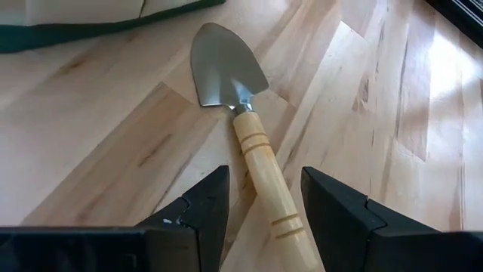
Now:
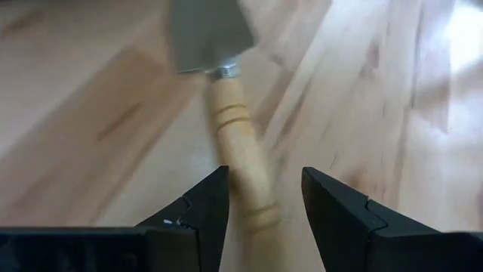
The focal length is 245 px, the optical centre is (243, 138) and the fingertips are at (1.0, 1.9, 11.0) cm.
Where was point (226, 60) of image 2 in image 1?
[246, 98]
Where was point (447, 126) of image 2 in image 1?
[426, 154]
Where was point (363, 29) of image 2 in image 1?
[355, 68]
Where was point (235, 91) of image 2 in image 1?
[257, 122]
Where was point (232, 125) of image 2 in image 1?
[256, 149]
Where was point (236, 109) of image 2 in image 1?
[259, 136]
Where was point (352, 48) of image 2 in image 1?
[346, 85]
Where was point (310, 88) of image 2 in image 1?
[311, 119]
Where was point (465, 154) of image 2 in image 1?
[439, 179]
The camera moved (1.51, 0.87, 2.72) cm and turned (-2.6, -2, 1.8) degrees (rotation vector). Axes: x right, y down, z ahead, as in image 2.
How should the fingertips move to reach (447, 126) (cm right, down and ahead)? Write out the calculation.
Match in image 1: (426, 154)
Lens distortion: small, but the shift is too small to rely on once the turn is undone
Estimated depth: about 19.9 cm
Right of the camera: about 16.9 cm
Down from the camera: about -1.0 cm
From the fingertips = (right, down, depth) - fingertips = (16.9, -1.0, 19.9) - (1.0, 1.9, 11.0) = (15.9, -2.9, 8.9) cm
If I closed now, would that point be between the fingertips? no
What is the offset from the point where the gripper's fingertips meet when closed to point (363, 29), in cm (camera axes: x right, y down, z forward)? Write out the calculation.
Match in image 1: (355, 68)
Lens distortion: small
With the camera's turn undone = (355, 68) rotated by (2.6, 2, -1.8) degrees = (365, 51)
Disparity in y = 51 - 29 = 22 px
Pixels from centre = 51 - 138 = -87 px
Depth = (focal length * move down - pixels from centre * move ahead) / disparity = (245 * 0.87 - (-87) * 2.72) / 22 = (213.15 - (-236.64)) / 22 = 449.79 / 22 = 20.4 cm
Right of the camera: about 10.2 cm
Down from the camera: about -9.2 cm
From the fingertips = (right, down, depth) - fingertips = (10.2, -9.2, 20.4) - (1.0, 1.9, 11.0) = (9.2, -11.1, 9.4) cm
If I closed now, would that point be between the fingertips? no
